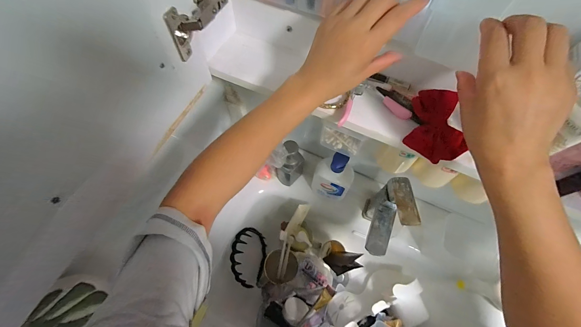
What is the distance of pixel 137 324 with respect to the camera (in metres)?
0.208

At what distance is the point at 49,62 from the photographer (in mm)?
190

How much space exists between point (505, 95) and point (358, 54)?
5.15 inches

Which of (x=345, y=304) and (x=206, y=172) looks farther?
(x=345, y=304)

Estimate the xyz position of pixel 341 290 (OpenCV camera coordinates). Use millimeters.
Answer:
(140, 345, 682)

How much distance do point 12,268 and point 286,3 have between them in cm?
40.5

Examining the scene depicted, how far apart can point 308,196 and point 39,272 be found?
544 millimetres

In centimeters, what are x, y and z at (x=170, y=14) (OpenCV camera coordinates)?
(-13.0, -16.1, 27.1)

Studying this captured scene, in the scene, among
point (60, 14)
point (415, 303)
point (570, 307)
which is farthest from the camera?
point (415, 303)

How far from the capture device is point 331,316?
65.2 cm

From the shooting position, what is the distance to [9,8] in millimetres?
144

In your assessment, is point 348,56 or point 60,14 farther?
point 348,56

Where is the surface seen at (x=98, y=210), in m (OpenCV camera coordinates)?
(-0.225, 0.055, 0.294)

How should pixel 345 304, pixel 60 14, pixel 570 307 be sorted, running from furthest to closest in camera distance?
1. pixel 345 304
2. pixel 570 307
3. pixel 60 14

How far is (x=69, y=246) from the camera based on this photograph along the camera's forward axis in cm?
27.5

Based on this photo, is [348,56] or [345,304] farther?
[345,304]

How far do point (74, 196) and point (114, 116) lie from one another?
93 millimetres

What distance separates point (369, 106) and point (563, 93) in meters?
0.181

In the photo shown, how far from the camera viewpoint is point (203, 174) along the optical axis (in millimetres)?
299

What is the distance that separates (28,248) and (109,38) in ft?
0.692

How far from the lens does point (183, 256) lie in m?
0.255

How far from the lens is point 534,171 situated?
0.706 feet

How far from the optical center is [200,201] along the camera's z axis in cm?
29.8
